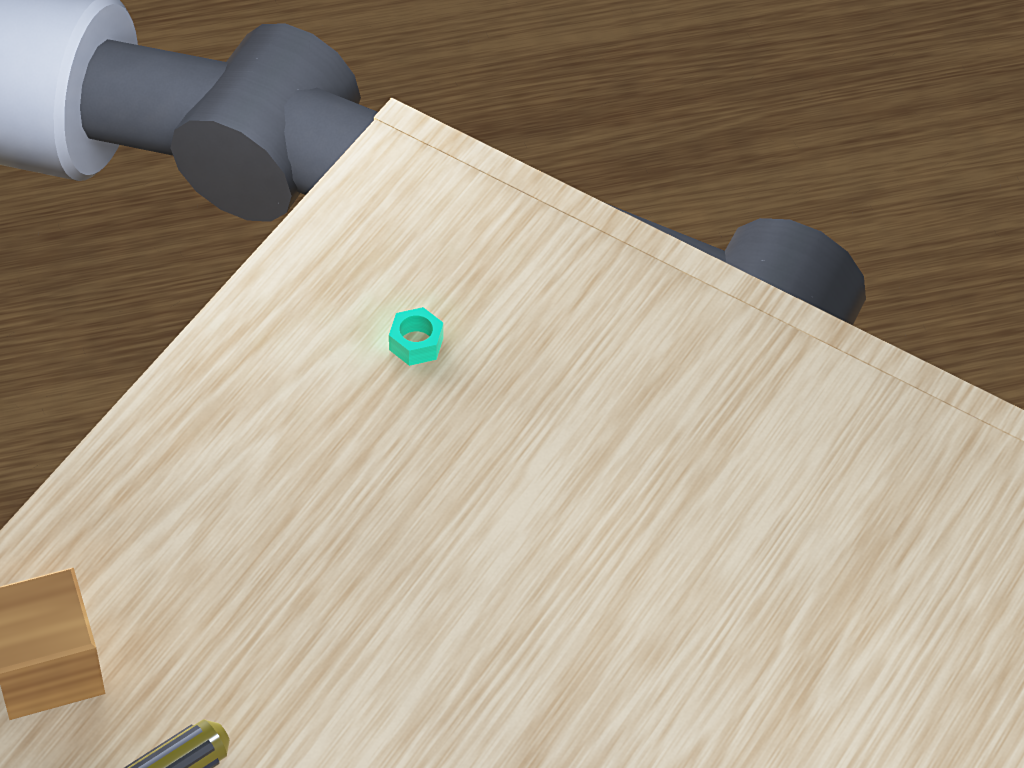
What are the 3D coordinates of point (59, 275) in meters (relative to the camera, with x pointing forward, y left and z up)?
(2.635, 0.461, 0.111)

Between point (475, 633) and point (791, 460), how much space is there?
3.76 inches

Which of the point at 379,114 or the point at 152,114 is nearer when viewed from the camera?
the point at 379,114

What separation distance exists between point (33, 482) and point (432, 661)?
6.286ft

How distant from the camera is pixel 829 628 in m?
0.627

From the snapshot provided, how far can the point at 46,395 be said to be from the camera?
2.544m

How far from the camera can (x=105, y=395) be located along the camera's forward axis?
254.6cm

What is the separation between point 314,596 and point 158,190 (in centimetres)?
211.8

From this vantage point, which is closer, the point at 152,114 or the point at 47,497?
the point at 47,497

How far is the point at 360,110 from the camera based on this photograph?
3.218 feet

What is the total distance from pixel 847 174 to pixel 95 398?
0.827 m

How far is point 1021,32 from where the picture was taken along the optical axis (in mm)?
2878

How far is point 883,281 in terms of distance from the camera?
2.660 m

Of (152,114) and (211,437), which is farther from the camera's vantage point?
(152,114)

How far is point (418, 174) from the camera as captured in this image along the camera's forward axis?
71.0 cm

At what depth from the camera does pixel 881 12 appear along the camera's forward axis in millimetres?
2891

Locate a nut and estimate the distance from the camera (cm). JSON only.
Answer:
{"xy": [416, 324], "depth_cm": 67.5}

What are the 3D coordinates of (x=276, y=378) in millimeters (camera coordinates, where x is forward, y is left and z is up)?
(667, 61, 1)
